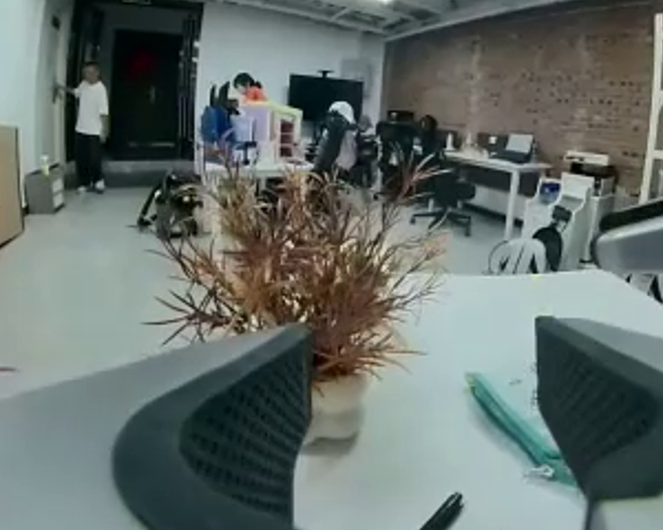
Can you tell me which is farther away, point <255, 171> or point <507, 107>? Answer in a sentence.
The farther one is point <507, 107>.

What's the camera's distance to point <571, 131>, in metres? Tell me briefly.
Estimated at 2.43 meters.

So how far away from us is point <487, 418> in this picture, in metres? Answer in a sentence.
I'd say 0.33 meters.

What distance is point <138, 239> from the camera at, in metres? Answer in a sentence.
I'd estimate 2.70 meters.

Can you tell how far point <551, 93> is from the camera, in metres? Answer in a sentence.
It's 2.51 meters away.

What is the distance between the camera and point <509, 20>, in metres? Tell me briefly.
Around 2.66 meters.

